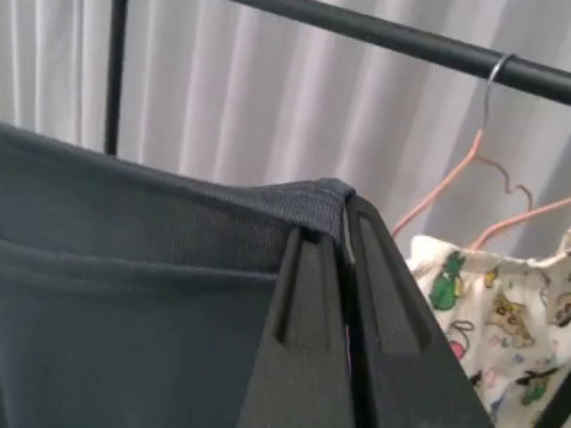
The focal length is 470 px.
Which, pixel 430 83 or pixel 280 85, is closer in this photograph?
pixel 430 83

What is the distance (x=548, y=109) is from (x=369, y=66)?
41.6 cm

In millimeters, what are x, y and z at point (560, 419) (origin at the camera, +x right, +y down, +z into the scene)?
(289, 217, 486)

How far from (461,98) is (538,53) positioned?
169mm

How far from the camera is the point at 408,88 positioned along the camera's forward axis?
1.10 m

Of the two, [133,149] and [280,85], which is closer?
[280,85]

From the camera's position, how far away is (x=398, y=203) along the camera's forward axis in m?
1.18

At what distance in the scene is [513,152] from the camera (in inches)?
39.28

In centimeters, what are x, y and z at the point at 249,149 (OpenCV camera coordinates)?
(-10.7, -19.5, 142.2)

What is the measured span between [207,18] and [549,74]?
3.824 feet

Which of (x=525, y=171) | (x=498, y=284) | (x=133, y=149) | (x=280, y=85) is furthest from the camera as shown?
(x=133, y=149)

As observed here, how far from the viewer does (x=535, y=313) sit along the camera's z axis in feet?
1.45

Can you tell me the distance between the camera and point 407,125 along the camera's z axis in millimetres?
1126

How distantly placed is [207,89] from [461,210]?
83.8cm

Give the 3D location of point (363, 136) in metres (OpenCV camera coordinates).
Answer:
(0.195, -0.196, 1.185)

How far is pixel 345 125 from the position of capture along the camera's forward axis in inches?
48.05

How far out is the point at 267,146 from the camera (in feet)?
4.58

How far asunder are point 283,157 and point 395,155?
345 millimetres

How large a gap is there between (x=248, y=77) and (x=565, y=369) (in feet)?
3.63

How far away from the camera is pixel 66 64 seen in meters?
1.85

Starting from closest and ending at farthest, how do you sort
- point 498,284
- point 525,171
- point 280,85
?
point 498,284 → point 525,171 → point 280,85

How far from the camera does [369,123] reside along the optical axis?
1169 mm
